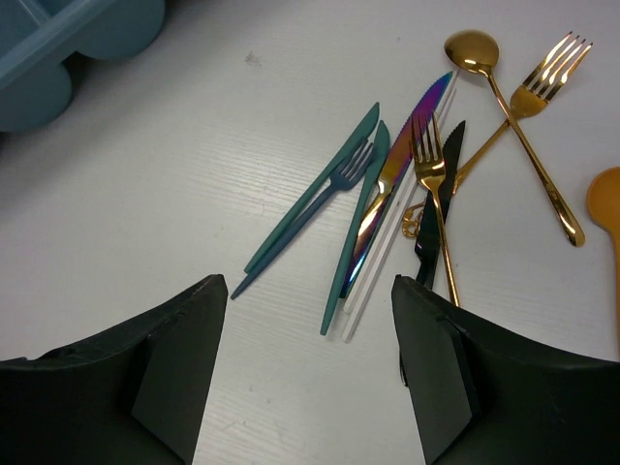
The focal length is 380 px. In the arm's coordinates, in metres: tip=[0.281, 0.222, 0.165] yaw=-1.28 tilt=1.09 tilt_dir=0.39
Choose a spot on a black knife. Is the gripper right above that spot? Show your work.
Black knife: pixel (427, 242)
Going straight down, the gripper lands at: (348, 302)
Error right in the picture ≈ 0.064 m
Error up in the picture ≈ 0.046 m
Picture right, in the arm's axes = (cos(yaw), sin(yaw)) = (cos(-1.28), sin(-1.28)) = (0.287, -0.958)
Picture up, in the arm's axes = (-sin(yaw), cos(yaw)) = (0.958, 0.287)
Move = error right · picture right + error up · picture up = 0.064 · (0.287, -0.958) + 0.046 · (0.958, 0.287) = (0.062, -0.048) m
New position = tip + move = (0.281, 0.222) + (0.062, -0.048) = (0.343, 0.174) m
Distance to move = √(0.062² + (-0.048)²) = 0.078 m
Lined up (within 0.02 m)? 0.078 ≥ 0.02, so no
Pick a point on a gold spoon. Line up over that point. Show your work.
Gold spoon: pixel (472, 50)
Going straight down, the gripper lands at: (348, 302)
Error right in the picture ≈ 0.113 m
Error up in the picture ≈ 0.211 m
Picture right, in the arm's axes = (cos(yaw), sin(yaw)) = (cos(-1.28), sin(-1.28)) = (0.287, -0.958)
Picture up, in the arm's axes = (-sin(yaw), cos(yaw)) = (0.958, 0.287)
Move = error right · picture right + error up · picture up = 0.113 · (0.287, -0.958) + 0.211 · (0.958, 0.287) = (0.235, -0.048) m
New position = tip + move = (0.281, 0.222) + (0.235, -0.048) = (0.516, 0.174) m
Distance to move = √(0.235² + (-0.048)²) = 0.240 m
Lined up before the move (within 0.02 m)? 0.240 ≥ 0.02, so no
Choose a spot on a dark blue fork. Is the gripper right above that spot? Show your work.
Dark blue fork: pixel (350, 171)
Going straight down, the gripper lands at: (348, 302)
Error right in the picture ≈ 0.005 m
Error up in the picture ≈ 0.109 m
Picture right, in the arm's axes = (cos(yaw), sin(yaw)) = (cos(-1.28), sin(-1.28)) = (0.287, -0.958)
Picture up, in the arm's axes = (-sin(yaw), cos(yaw)) = (0.958, 0.287)
Move = error right · picture right + error up · picture up = 0.005 · (0.287, -0.958) + 0.109 · (0.958, 0.287) = (0.106, 0.026) m
New position = tip + move = (0.281, 0.222) + (0.106, 0.026) = (0.387, 0.248) m
Distance to move = √(0.106² + 0.026²) = 0.109 m
Lined up (within 0.02 m)? 0.109 ≥ 0.02, so no
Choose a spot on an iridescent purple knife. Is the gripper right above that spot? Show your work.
Iridescent purple knife: pixel (399, 157)
Going straight down, the gripper lands at: (348, 302)
Error right in the picture ≈ 0.046 m
Error up in the picture ≈ 0.119 m
Picture right, in the arm's axes = (cos(yaw), sin(yaw)) = (cos(-1.28), sin(-1.28)) = (0.287, -0.958)
Picture up, in the arm's axes = (-sin(yaw), cos(yaw)) = (0.958, 0.287)
Move = error right · picture right + error up · picture up = 0.046 · (0.287, -0.958) + 0.119 · (0.958, 0.287) = (0.127, -0.010) m
New position = tip + move = (0.281, 0.222) + (0.127, -0.010) = (0.408, 0.212) m
Distance to move = √(0.127² + (-0.010)²) = 0.127 m
Lined up (within 0.02 m)? 0.127 ≥ 0.02, so no
